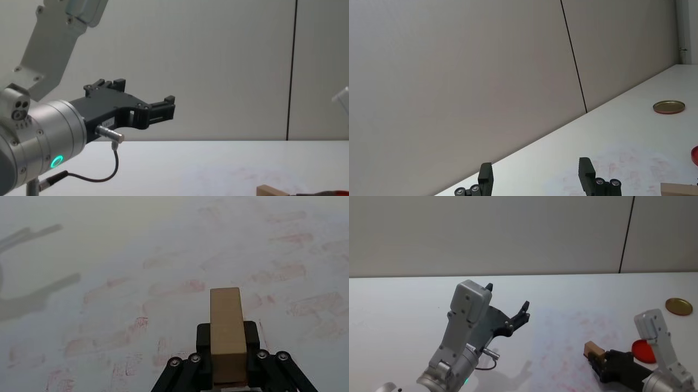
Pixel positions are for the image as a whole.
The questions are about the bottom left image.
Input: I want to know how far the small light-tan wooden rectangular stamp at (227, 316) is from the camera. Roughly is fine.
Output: 16 cm
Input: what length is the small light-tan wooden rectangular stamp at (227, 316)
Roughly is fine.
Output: 5 cm
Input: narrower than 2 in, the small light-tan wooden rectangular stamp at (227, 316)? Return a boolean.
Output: true
